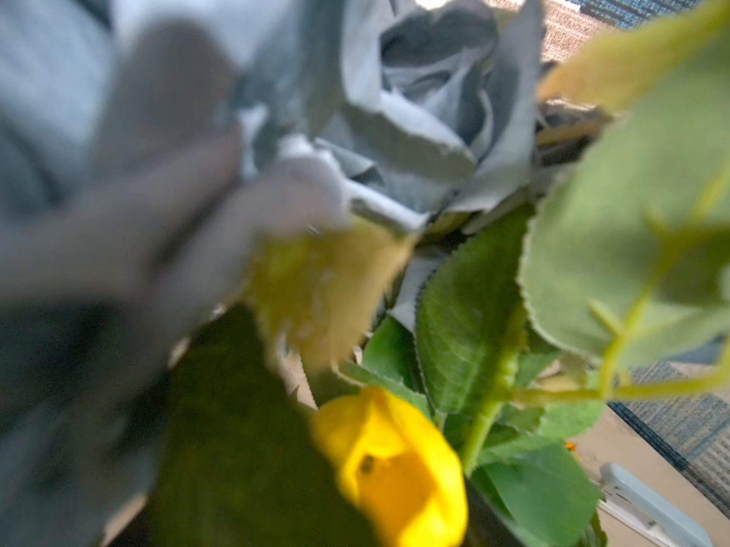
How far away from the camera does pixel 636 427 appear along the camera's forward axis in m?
0.659

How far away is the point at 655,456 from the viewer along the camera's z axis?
0.551 m

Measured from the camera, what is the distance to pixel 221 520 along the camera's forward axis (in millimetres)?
45

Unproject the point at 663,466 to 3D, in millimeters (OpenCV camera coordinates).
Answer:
(447, 274, 534)

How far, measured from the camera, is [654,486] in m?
0.492

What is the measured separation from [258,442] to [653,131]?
76 mm

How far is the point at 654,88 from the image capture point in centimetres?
4.8

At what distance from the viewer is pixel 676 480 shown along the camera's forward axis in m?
0.517

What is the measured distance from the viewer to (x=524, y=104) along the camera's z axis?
6.0 centimetres

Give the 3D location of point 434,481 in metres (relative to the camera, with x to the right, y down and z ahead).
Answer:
(0.013, 0.038, 0.062)

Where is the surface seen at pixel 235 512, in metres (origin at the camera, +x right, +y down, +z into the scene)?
(-0.020, 0.034, 0.046)

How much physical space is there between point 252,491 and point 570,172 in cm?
7.0

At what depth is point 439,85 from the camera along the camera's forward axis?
6.7 cm

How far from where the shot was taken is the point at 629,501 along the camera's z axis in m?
0.415
